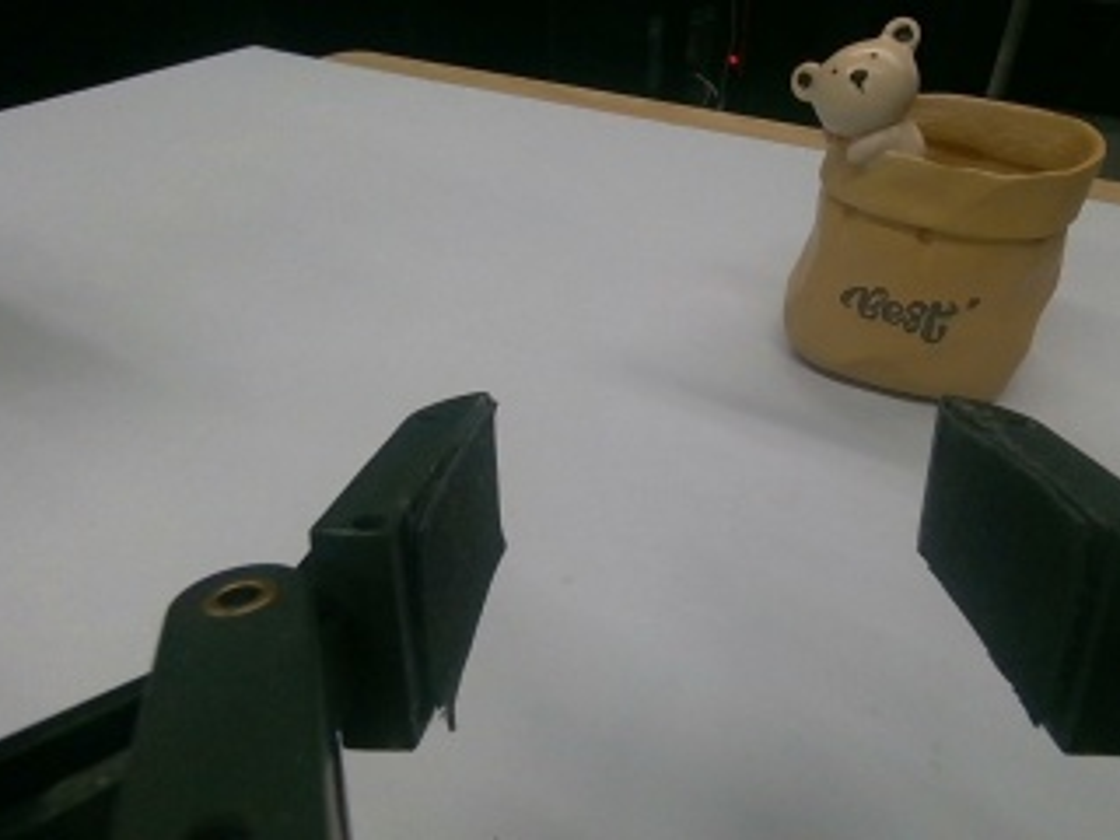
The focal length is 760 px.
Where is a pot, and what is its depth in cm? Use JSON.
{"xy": [936, 246], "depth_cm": 21.2}
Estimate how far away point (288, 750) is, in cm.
5.0
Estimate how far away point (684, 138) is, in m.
0.45
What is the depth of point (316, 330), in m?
0.29
